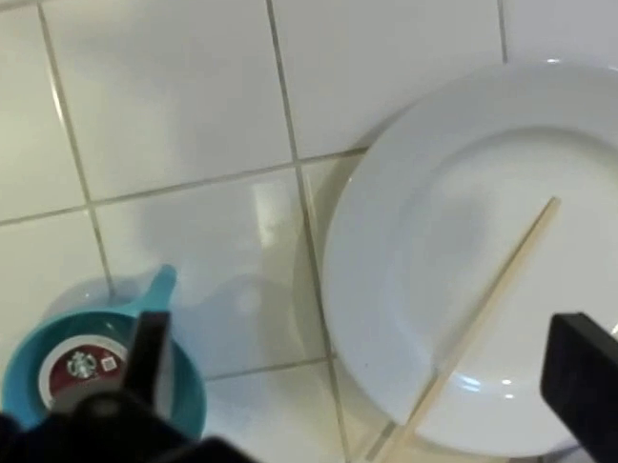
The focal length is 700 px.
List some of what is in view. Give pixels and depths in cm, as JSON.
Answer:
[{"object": "thin wooden stick", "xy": [488, 301], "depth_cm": 38.6}]

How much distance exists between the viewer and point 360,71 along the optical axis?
35.9cm

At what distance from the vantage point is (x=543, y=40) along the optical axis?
1.199ft

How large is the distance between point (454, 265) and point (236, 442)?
159mm

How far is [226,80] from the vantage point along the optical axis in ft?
1.16

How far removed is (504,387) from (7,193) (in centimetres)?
28.8

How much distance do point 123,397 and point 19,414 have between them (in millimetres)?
235

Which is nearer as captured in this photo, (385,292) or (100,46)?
(100,46)

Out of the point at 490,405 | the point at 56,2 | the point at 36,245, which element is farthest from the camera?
the point at 490,405

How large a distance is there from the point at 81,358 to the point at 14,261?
0.242 ft

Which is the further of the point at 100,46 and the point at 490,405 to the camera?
the point at 490,405

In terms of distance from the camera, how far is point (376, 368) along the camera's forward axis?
1.234ft

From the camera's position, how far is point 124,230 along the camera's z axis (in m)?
0.37

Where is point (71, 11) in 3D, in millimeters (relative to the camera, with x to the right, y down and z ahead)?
(-117, -108, 338)

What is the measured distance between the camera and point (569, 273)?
390mm

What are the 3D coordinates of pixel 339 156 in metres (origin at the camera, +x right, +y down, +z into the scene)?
(0.015, -0.039, 0.368)

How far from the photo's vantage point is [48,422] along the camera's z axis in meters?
0.11

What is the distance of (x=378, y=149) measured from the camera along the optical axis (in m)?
0.36
